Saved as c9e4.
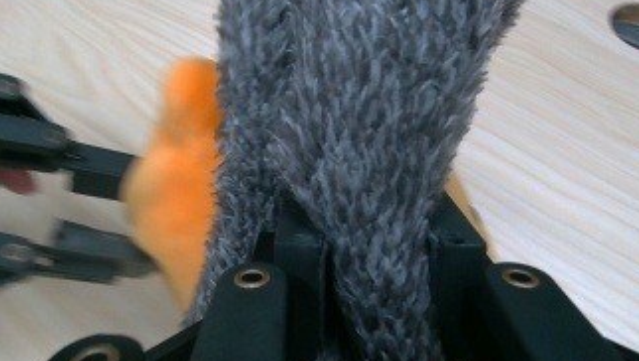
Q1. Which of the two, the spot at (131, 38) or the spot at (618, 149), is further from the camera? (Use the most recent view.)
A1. the spot at (131, 38)

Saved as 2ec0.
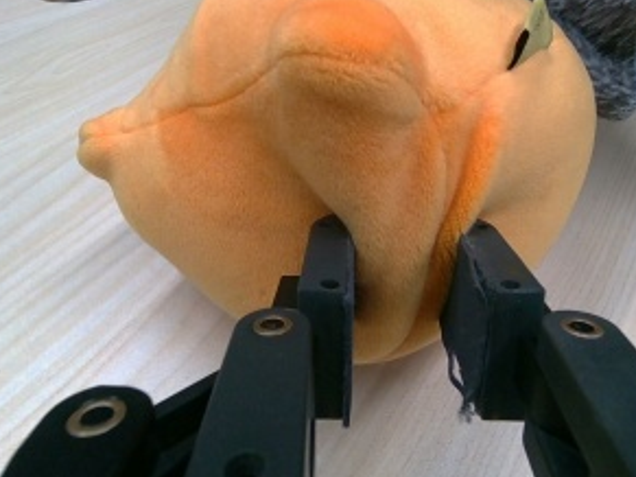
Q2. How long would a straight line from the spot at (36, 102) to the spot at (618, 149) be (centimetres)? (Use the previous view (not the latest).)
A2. 35.3 cm

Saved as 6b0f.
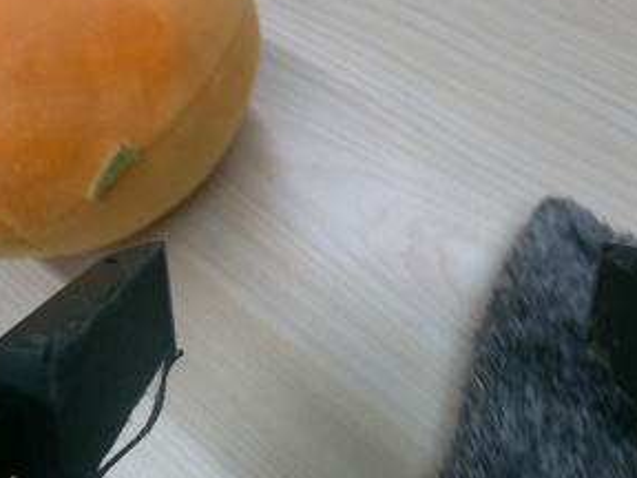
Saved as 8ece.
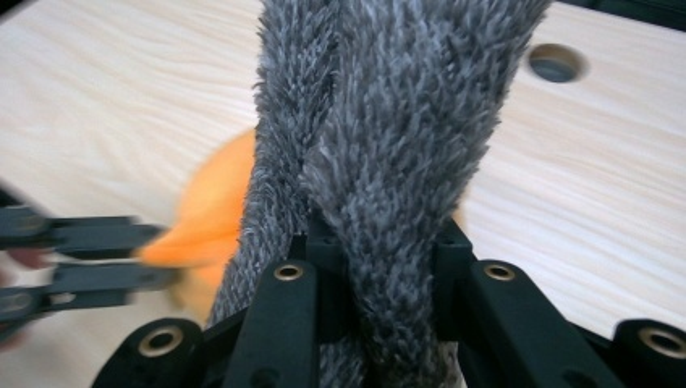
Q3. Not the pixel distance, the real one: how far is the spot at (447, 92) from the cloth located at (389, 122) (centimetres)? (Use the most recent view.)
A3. 1.2 cm

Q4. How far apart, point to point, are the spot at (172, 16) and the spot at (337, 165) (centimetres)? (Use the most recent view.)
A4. 40.0 cm

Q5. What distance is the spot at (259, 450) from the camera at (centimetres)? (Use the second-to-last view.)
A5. 16.1 cm

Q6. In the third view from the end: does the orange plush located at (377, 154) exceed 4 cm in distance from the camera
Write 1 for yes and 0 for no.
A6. 1

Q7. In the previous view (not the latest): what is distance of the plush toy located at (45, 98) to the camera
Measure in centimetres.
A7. 12.5 cm

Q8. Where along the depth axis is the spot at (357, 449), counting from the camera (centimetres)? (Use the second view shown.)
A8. 13.8 cm

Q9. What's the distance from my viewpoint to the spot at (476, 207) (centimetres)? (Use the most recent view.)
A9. 24.6 cm

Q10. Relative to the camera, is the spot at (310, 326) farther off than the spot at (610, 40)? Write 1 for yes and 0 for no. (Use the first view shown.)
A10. 0

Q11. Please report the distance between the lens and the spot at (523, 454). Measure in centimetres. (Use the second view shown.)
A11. 13.5 cm

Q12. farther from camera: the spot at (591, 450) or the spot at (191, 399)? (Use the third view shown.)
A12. the spot at (191, 399)

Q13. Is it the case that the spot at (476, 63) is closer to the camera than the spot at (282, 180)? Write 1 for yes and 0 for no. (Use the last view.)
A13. 1

